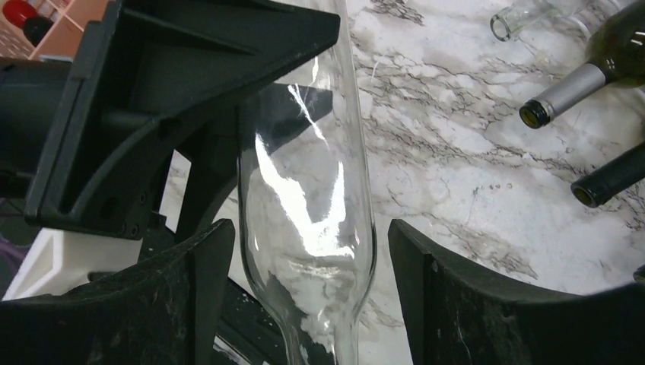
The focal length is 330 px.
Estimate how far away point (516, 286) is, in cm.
7.6
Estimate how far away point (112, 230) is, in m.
0.114
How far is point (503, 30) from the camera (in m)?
0.330
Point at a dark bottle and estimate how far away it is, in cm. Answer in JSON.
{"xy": [594, 189], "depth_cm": 29.8}
